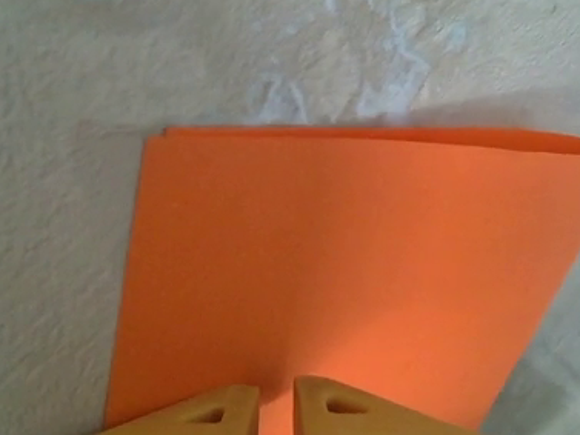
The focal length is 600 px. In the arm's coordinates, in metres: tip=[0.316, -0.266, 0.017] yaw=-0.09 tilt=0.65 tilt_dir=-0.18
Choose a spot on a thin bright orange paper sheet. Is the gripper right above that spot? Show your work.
Thin bright orange paper sheet: at (391, 262)
Where the gripper would land: (268, 403)
Offset right in the image ~ 0.021 m
Offset up in the image ~ 0.020 m
Image right, in the arm's axes = (cos(yaw), sin(yaw)) = (cos(-0.09), sin(-0.09)) = (0.996, -0.090)
Image up, in the arm's axes = (-sin(yaw), cos(yaw)) = (0.090, 0.996)
Move = offset right * image right + offset up * image up = 0.021 * (0.996, -0.090) + 0.020 * (0.090, 0.996) = (0.023, 0.018) m
New position = tip + move = (0.316, -0.266) + (0.023, 0.018) = (0.339, -0.248) m
Distance to move = sqrt(0.023**2 + 0.018**2) = 0.029 m
Lined up (within 0.02 m)? 0.029 >= 0.02, so no
